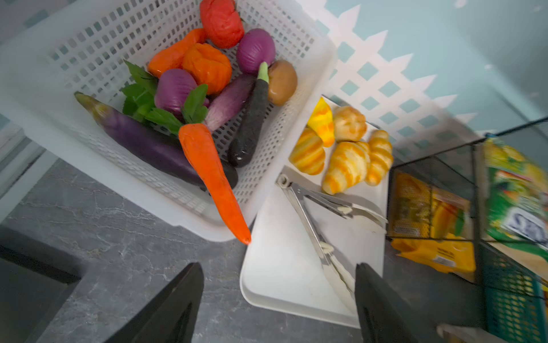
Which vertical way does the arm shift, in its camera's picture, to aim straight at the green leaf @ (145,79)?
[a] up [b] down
a
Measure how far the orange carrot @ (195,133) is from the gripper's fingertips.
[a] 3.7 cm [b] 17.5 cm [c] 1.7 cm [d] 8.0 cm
b
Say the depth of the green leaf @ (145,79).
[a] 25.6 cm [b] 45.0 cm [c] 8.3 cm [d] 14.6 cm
a
